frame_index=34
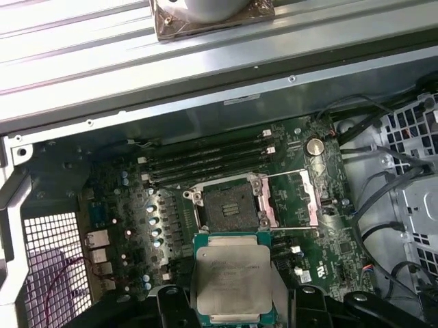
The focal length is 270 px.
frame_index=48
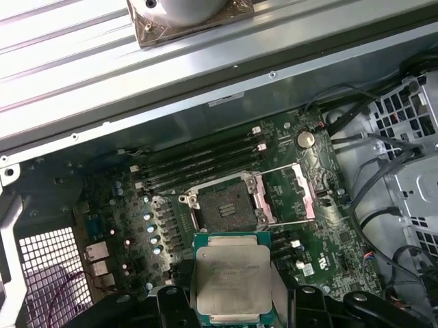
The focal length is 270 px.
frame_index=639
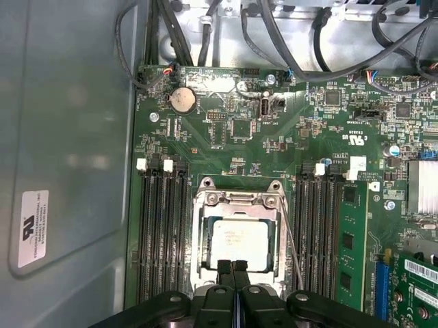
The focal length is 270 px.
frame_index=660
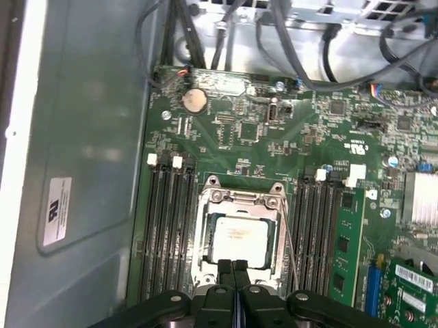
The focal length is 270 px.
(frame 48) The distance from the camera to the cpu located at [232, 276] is 6.1 in.
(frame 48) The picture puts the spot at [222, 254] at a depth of 6.1 in.
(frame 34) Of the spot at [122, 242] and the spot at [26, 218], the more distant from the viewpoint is the spot at [122, 242].
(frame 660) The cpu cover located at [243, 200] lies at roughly 8.9 in from the camera.
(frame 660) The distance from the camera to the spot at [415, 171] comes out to 9.0 in.
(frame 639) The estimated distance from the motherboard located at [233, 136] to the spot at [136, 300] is 6.0 in.
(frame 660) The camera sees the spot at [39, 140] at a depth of 4.2 in.
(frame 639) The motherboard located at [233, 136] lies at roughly 8.8 in from the camera.
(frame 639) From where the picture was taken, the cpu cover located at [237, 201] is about 8.5 in away.
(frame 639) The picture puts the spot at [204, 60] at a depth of 9.4 in.
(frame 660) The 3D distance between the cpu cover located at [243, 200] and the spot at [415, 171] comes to 5.9 in.
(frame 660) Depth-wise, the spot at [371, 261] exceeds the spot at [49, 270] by 4.2 in.
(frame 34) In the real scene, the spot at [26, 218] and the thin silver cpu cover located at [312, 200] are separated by 11.3 in, point to point.
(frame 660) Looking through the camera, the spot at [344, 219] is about 8.4 in away.
